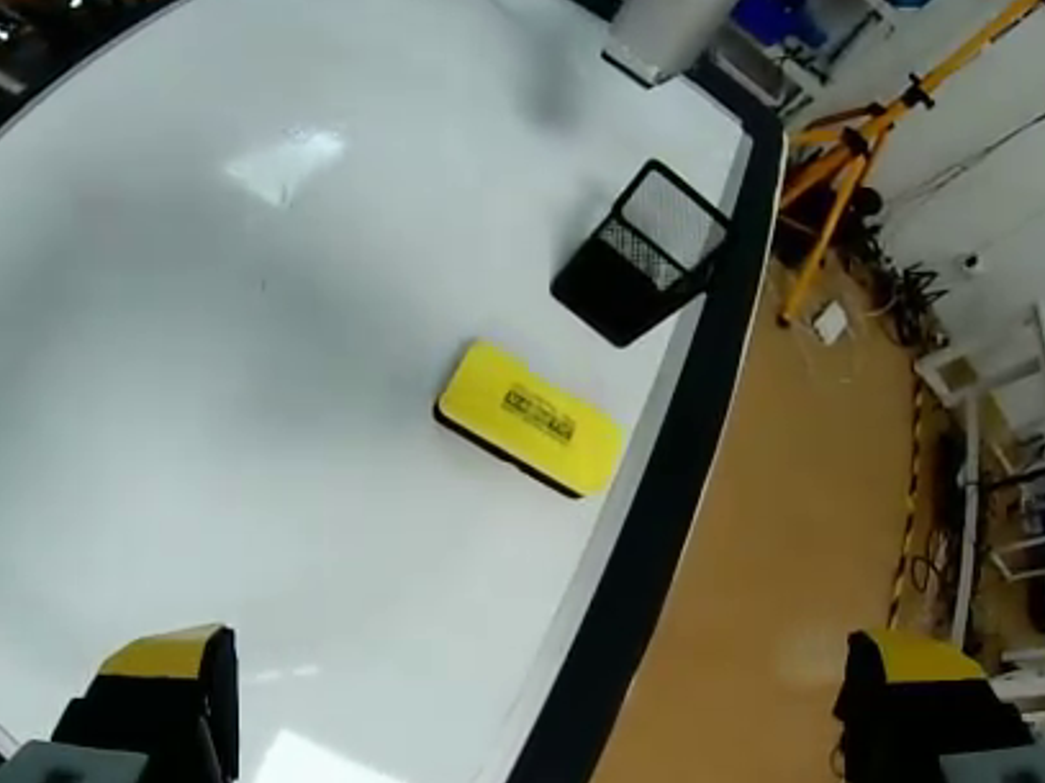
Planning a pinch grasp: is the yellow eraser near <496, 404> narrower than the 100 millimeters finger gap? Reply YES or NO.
YES
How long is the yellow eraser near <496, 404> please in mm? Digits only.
113
